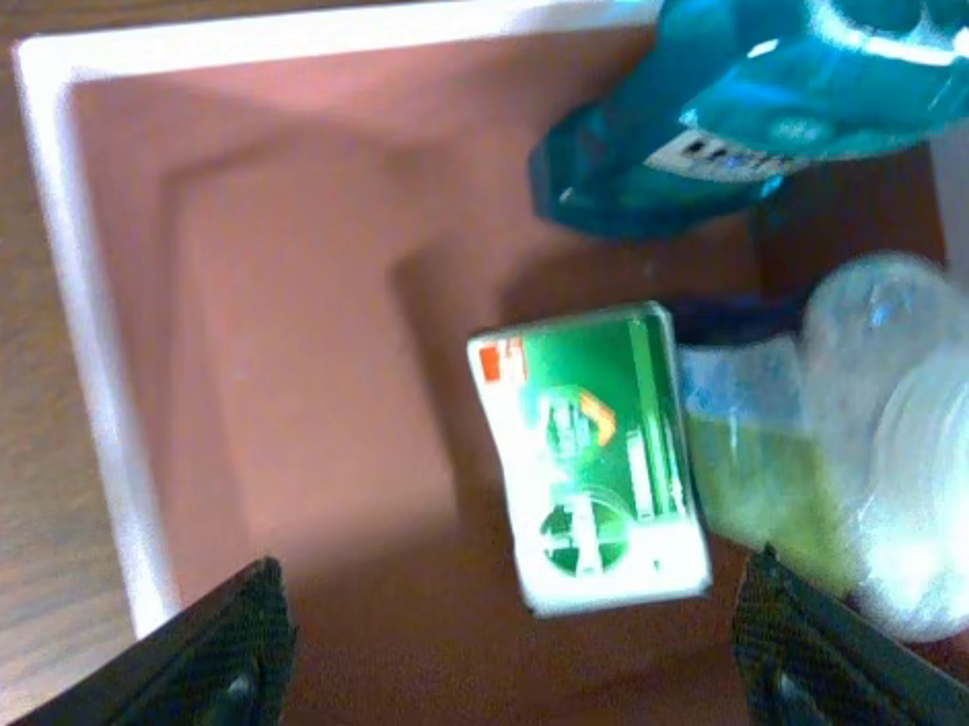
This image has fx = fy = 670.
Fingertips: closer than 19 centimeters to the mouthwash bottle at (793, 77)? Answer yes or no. Yes.
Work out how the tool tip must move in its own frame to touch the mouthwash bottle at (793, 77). Right by 4.9 centimeters, up by 6.5 centimeters and forward by 5.6 centimeters.
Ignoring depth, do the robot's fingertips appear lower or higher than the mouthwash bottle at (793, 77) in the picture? Lower.
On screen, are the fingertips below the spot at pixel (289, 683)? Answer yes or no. No.
